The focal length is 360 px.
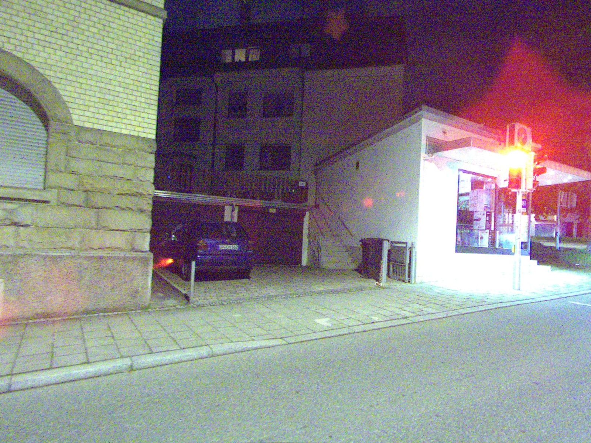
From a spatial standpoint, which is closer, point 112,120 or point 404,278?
point 112,120

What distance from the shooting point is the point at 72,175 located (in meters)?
5.26

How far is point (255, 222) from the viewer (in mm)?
13354

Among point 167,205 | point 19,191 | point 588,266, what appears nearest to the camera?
point 19,191

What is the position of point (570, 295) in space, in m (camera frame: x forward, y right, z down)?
(8.33, 6.16, 1.59)

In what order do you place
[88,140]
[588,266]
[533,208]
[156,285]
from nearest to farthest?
[88,140] → [156,285] → [588,266] → [533,208]

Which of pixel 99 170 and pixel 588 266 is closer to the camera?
pixel 99 170

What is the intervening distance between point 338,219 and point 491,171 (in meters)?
5.38

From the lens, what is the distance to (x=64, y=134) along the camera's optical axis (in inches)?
203

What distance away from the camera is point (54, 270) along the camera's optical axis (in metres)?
5.05

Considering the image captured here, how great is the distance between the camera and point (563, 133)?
51.3ft

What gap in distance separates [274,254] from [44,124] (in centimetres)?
933

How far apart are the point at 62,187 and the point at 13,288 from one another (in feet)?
4.79

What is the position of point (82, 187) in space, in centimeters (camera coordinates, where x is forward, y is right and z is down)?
(532, -318, -48)

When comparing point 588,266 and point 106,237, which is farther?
point 588,266

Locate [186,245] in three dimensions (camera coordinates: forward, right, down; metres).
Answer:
(8.09, -2.45, 0.52)

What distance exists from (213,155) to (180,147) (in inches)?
72.5

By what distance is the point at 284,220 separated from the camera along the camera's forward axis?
13.8m

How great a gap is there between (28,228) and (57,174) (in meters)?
0.82

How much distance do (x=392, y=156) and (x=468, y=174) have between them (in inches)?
119

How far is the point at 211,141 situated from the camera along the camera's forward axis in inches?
763

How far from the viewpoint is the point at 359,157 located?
12.5 meters

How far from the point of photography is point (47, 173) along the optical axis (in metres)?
5.08
